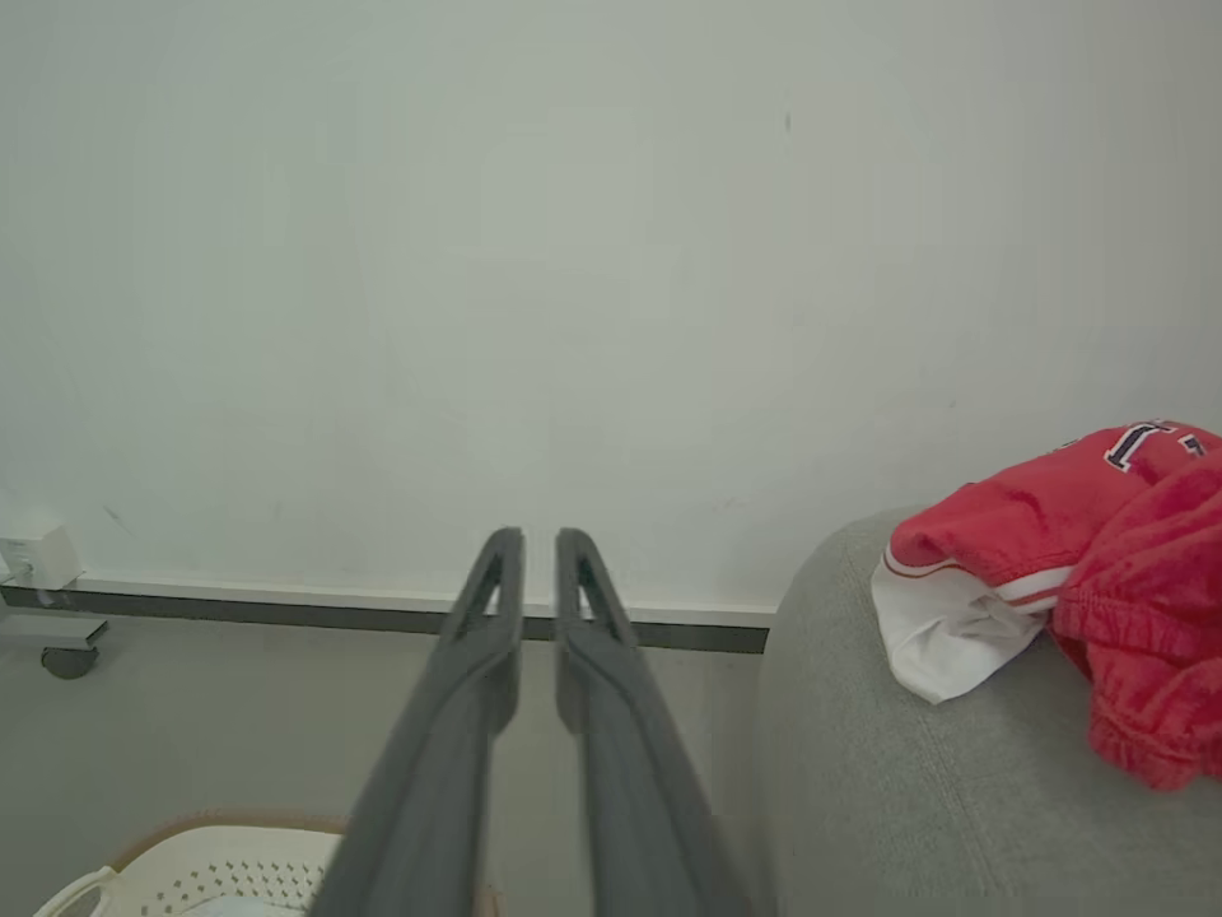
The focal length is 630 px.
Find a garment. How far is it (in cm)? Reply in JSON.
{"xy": [982, 555], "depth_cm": 28.3}
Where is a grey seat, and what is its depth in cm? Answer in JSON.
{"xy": [952, 797], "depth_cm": 26.4}
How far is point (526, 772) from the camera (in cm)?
67.5
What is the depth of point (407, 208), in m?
0.618
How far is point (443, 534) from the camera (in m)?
0.799
